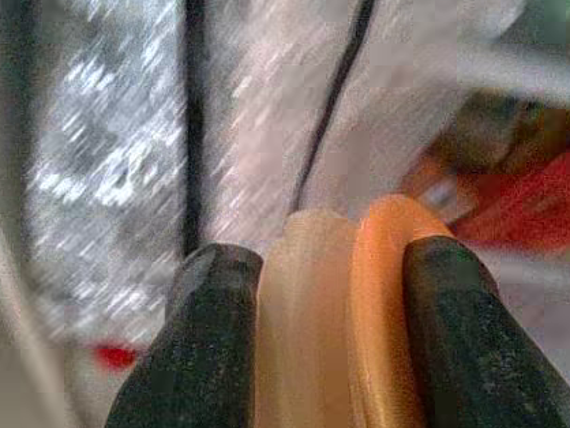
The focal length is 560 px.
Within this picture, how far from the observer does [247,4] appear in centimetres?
20.0

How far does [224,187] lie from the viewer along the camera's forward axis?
0.261 m

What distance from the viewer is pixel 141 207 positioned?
0.942 ft

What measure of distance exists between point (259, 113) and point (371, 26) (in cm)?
5.7

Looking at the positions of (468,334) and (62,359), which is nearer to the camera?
(468,334)

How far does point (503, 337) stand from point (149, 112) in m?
0.221

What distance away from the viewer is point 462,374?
0.061m

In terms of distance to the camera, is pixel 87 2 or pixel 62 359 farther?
pixel 62 359

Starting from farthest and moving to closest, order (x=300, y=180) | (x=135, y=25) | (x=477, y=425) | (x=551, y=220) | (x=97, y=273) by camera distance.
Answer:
(x=551, y=220)
(x=97, y=273)
(x=300, y=180)
(x=135, y=25)
(x=477, y=425)

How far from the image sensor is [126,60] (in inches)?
9.95

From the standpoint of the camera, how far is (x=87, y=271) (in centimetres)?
32.2

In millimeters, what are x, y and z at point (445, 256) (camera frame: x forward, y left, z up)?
(78, -23, -6)

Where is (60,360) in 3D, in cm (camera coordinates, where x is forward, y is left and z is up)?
(56.9, 23.4, -15.3)

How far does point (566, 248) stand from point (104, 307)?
0.439 meters

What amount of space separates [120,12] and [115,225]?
0.111m

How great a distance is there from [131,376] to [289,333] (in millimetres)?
26

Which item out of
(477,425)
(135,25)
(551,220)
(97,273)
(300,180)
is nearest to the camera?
(477,425)

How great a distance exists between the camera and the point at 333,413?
0.073 m

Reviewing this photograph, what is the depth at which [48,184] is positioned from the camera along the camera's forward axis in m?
0.311

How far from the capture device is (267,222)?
28.6 cm

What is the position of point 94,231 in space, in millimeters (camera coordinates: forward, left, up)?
(305, 105, -10)

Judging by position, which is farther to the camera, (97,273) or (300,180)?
(97,273)

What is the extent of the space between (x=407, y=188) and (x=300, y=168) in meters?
0.283
